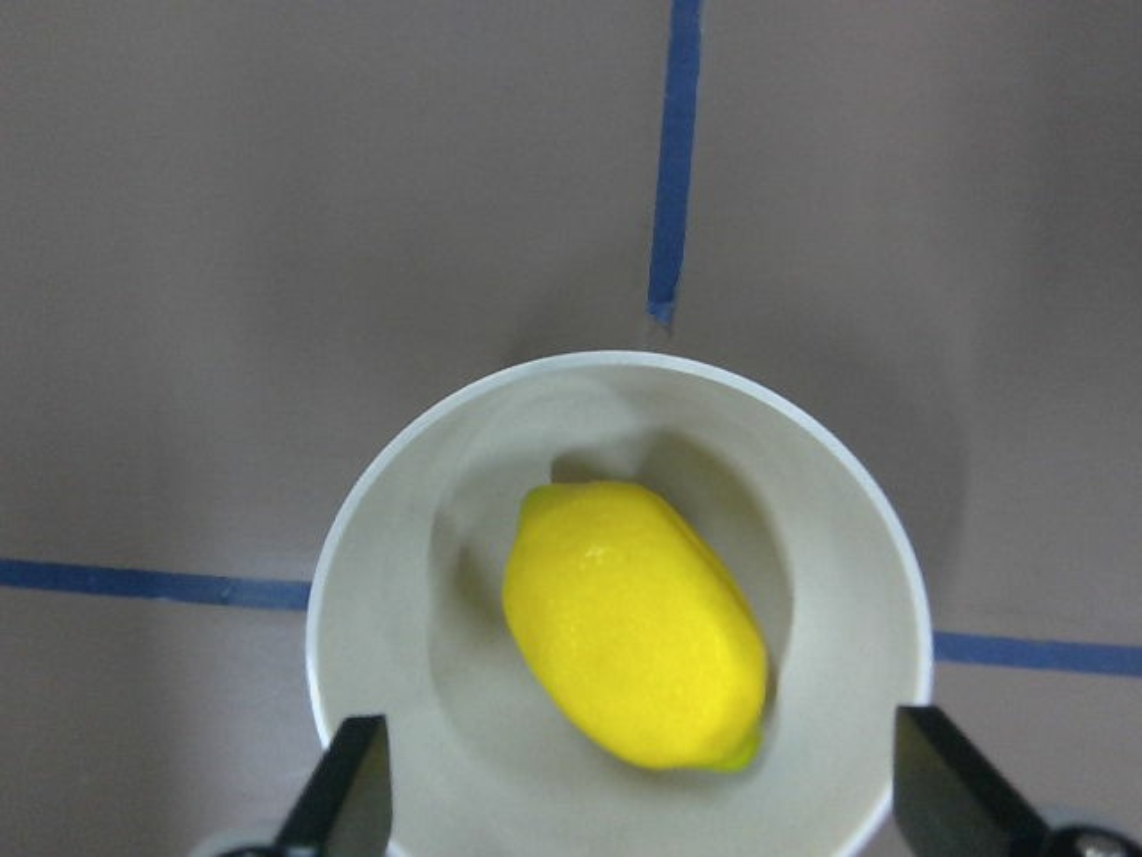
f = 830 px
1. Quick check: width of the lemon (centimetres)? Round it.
6 cm
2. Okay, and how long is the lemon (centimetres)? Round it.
10 cm
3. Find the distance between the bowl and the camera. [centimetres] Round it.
19 cm
